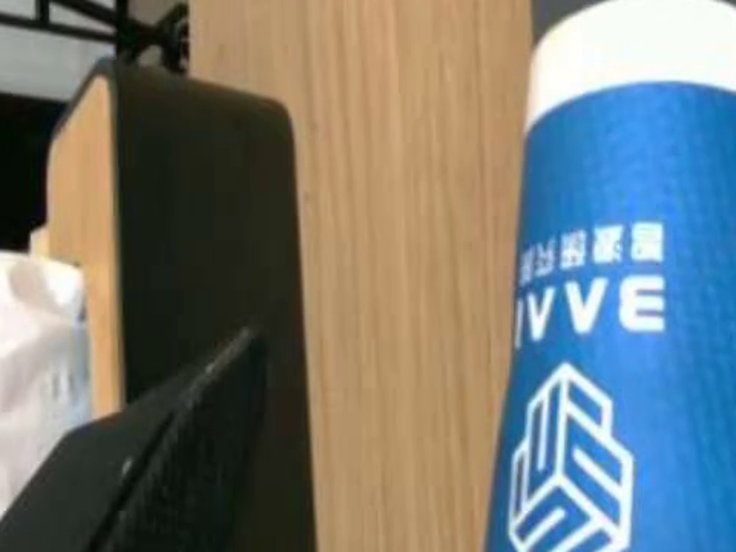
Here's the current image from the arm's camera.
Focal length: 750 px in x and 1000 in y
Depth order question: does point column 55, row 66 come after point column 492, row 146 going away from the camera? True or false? True
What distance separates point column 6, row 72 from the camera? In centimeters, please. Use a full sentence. The camera sees point column 6, row 72 at a depth of 231.3 cm.
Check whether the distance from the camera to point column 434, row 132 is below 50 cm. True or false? True
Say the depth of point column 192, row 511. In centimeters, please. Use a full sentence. The distance between the lens and point column 192, row 511 is 9.7 cm.
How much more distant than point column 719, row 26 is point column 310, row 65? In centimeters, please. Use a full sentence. The distance from the camera to point column 310, row 65 exceeds that to point column 719, row 26 by 23.3 cm.
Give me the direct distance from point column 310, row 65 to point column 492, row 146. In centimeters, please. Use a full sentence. Measured in 3D, the distance from point column 310, row 65 to point column 492, row 146 is 12.7 cm.
